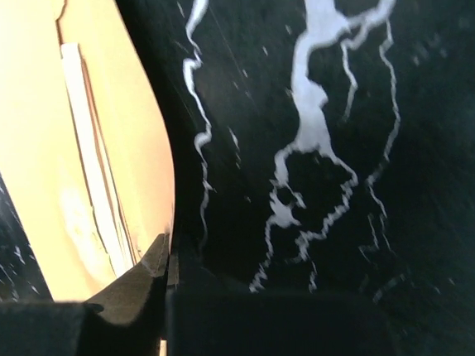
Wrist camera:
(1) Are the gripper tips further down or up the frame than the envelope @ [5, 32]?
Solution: Down
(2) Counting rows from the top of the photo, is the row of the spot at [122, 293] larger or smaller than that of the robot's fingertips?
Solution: Larger
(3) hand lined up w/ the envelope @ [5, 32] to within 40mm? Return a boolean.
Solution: False
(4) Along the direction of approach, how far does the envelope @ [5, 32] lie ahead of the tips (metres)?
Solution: 0.068
